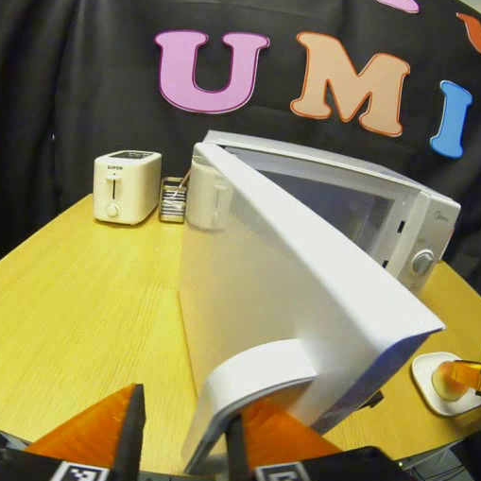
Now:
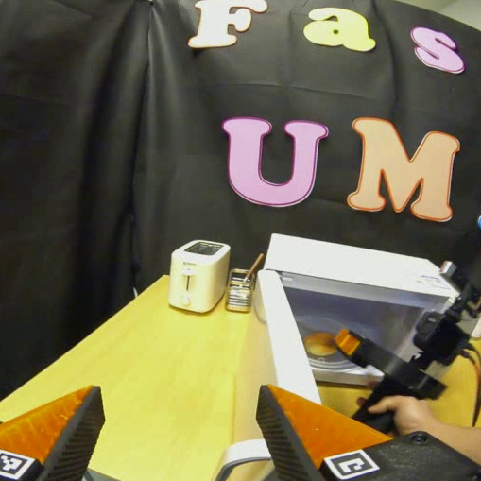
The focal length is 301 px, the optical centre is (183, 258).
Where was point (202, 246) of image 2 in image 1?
[130, 154]
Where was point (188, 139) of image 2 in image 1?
[117, 54]
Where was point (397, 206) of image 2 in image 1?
[344, 116]
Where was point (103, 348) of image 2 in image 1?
[18, 269]
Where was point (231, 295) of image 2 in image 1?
[165, 205]
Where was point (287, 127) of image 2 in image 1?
[225, 37]
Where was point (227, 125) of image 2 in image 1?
[160, 38]
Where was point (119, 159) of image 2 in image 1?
[39, 75]
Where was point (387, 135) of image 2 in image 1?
[334, 50]
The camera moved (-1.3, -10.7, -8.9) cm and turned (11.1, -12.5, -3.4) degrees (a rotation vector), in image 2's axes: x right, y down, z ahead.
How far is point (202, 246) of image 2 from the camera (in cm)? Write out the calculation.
Match in image 1: (130, 154)
Lens distortion: too large to triangulate
Estimated depth ~ 82.1 cm
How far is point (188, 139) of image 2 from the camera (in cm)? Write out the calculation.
Match in image 1: (117, 54)
Lens distortion: too large to triangulate
Estimated depth ~ 89.3 cm
